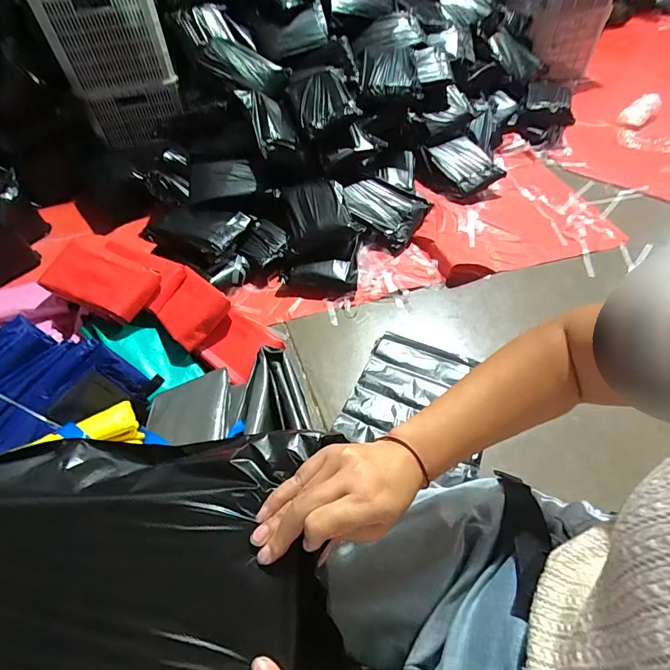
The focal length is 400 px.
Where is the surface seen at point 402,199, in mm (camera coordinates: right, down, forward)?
(241, -482, 1435)

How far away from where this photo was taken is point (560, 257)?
132.2cm

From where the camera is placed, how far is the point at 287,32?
68.40 inches

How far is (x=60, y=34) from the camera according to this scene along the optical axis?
1439mm

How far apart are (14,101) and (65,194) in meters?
0.332

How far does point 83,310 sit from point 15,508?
92.8 centimetres

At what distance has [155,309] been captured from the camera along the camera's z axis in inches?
42.57

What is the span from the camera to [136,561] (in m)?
0.283

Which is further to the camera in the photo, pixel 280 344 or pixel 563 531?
pixel 280 344

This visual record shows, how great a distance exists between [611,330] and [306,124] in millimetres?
1249

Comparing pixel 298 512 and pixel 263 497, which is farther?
pixel 263 497

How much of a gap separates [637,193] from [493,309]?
0.845 metres

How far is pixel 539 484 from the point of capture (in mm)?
894

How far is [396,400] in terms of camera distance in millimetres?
1008

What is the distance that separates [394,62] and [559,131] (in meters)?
0.751

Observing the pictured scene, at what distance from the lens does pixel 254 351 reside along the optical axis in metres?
1.068

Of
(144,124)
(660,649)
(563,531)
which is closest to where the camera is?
(660,649)

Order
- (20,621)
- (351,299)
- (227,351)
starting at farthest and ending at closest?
(351,299), (227,351), (20,621)

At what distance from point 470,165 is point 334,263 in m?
0.699

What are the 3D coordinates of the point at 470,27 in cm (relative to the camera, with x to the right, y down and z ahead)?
(61.0, -138.1, 181.6)

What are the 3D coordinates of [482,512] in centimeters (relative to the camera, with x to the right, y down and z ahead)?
(15.3, 18.4, 42.0)

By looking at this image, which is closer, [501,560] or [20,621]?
[20,621]

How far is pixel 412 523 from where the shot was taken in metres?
0.416
